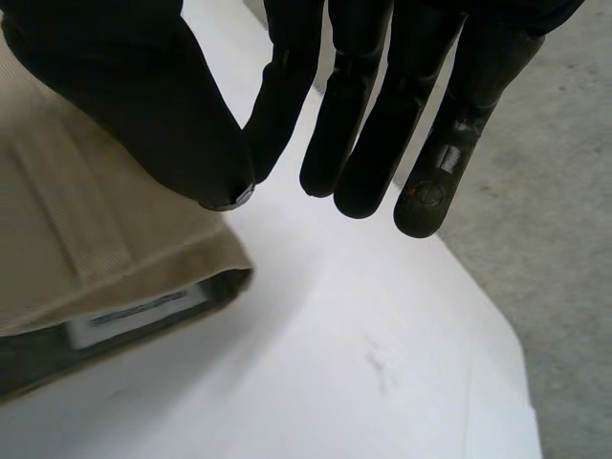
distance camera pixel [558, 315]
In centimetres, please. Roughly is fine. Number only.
59

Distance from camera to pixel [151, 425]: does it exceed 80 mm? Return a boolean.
true

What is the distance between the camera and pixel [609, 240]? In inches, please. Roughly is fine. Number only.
21

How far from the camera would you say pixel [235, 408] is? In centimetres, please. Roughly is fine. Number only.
20

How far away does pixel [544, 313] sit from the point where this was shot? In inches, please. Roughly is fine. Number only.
24

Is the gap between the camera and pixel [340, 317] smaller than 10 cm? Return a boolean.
false

